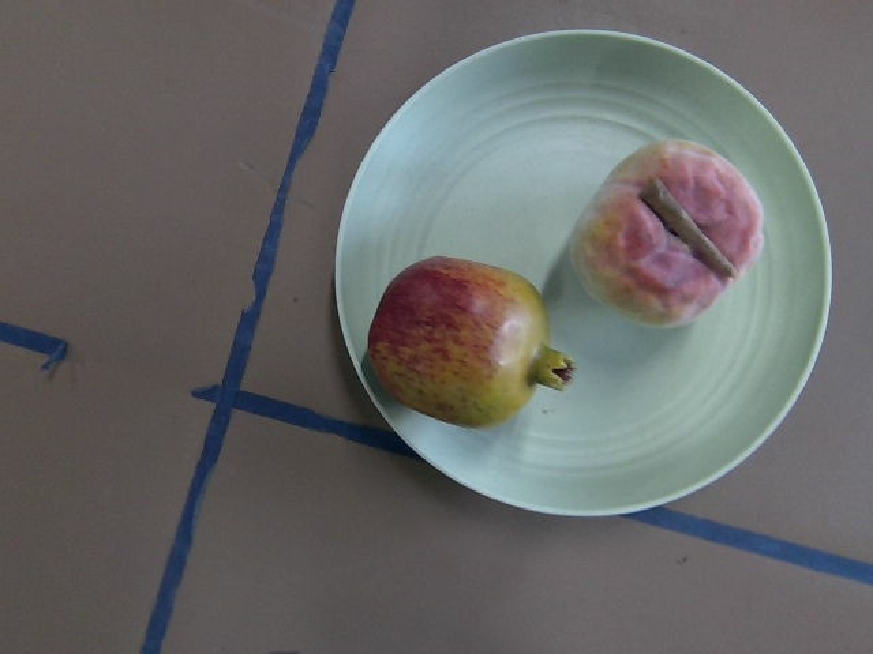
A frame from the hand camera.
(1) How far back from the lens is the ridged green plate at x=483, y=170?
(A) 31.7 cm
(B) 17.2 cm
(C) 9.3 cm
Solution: A
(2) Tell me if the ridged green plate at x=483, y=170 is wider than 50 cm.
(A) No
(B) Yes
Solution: A
